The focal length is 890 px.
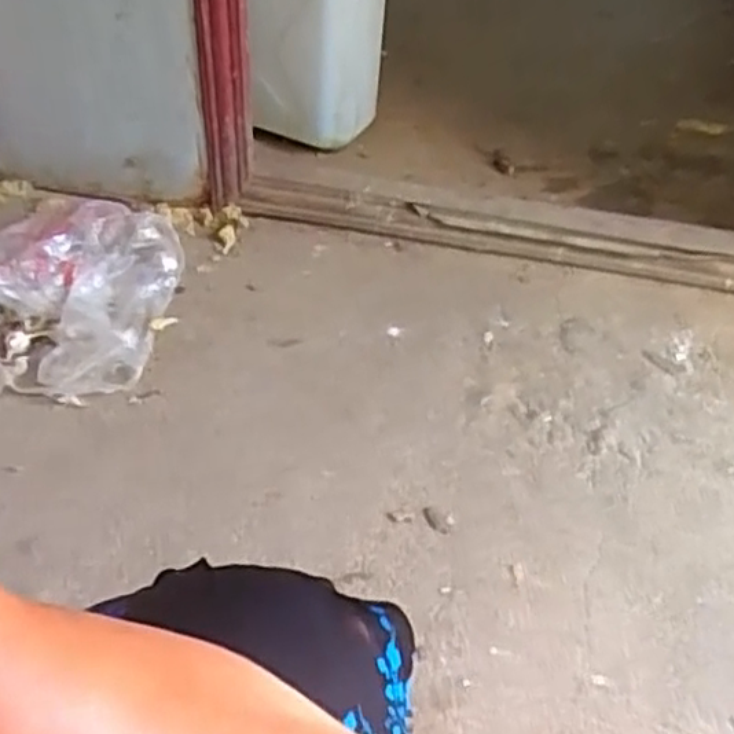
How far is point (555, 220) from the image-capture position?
1238mm

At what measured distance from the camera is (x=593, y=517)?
38.96 inches

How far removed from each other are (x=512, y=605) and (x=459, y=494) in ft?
0.44

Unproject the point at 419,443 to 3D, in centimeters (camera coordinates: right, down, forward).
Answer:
(6.0, 8.6, 103.1)

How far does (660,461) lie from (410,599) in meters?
0.35

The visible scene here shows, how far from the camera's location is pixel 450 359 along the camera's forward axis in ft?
3.71

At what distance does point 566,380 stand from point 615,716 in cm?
41.5

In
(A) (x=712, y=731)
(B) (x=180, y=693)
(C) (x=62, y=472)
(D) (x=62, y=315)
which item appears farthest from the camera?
(D) (x=62, y=315)

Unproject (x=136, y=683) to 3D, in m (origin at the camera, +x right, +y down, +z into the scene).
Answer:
(-0.075, 0.103, 0.296)

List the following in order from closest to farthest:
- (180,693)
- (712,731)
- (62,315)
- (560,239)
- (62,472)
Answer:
(180,693)
(712,731)
(62,472)
(62,315)
(560,239)

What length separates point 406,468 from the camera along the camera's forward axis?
1007 mm

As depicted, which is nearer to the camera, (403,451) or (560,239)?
(403,451)

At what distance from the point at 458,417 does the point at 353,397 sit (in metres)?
0.13

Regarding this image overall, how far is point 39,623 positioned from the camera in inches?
11.65

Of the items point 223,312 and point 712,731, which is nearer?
point 712,731

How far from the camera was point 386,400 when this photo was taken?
108.0 cm

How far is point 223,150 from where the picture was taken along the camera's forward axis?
1.20 metres

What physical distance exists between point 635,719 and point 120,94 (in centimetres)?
102.5

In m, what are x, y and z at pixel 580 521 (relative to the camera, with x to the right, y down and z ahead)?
(0.231, 0.166, 0.984)

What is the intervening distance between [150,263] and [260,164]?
0.806 feet

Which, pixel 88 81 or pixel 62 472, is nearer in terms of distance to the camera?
pixel 62 472

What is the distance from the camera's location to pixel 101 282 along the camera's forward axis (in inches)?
44.92

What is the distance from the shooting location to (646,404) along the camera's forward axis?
1.10m
